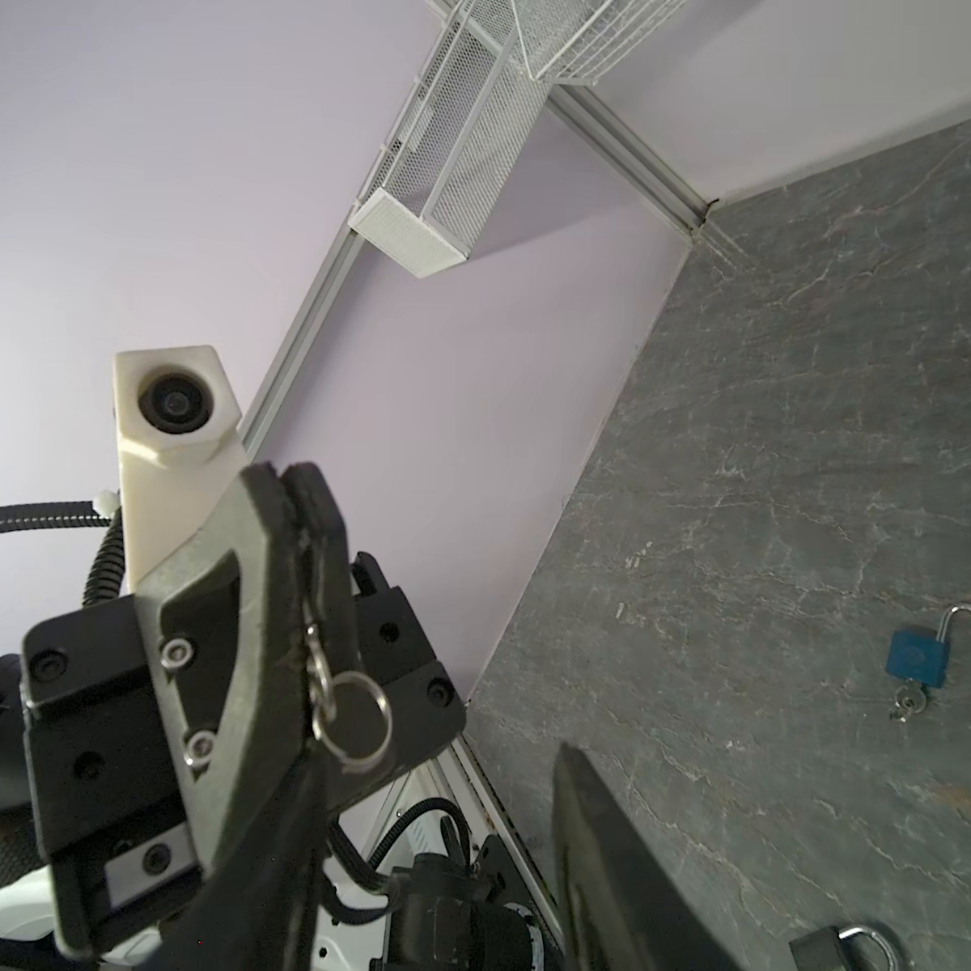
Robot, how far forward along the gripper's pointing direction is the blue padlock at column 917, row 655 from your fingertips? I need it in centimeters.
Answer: Only counting the approach direction, the blue padlock at column 917, row 655 is forward of the fingertip plane by 17.4 centimeters.
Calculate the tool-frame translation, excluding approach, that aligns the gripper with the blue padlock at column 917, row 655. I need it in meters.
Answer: The alignment correction needed for the blue padlock at column 917, row 655 in the gripper's frame is 0.283 meters right and 0.148 meters down.
